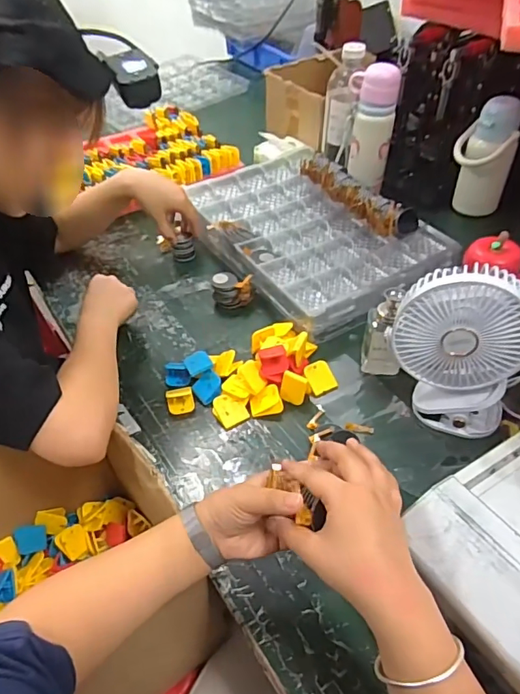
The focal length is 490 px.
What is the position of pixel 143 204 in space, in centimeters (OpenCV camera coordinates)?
(-19.7, -22.5, 88.1)

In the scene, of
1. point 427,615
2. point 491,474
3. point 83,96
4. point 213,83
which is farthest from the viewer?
point 213,83

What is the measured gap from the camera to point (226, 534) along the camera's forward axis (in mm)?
391

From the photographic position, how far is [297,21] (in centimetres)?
168.4

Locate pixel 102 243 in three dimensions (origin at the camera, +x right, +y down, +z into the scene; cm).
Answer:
(-31.1, -18.8, 100.6)

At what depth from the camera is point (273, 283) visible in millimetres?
804

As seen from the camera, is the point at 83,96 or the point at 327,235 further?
the point at 327,235

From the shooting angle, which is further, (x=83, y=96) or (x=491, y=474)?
(x=83, y=96)

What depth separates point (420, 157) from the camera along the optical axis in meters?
1.06

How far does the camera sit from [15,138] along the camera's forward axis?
56.0cm

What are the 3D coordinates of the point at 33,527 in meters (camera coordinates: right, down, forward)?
(-0.327, 0.262, 0.658)

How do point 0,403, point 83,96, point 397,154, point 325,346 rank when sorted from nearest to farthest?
1. point 0,403
2. point 83,96
3. point 325,346
4. point 397,154

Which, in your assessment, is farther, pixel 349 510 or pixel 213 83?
pixel 213 83

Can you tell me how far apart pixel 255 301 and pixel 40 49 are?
42.6 centimetres

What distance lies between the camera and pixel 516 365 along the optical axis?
0.56 m

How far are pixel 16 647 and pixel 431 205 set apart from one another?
103.4cm

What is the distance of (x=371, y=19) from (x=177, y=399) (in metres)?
1.19

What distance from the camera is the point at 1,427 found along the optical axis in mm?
512

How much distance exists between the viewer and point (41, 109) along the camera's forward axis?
0.57 metres

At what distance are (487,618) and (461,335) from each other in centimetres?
31.3

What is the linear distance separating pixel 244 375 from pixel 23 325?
37.5cm

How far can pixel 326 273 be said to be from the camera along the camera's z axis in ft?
2.67

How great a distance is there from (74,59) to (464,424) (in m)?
0.60
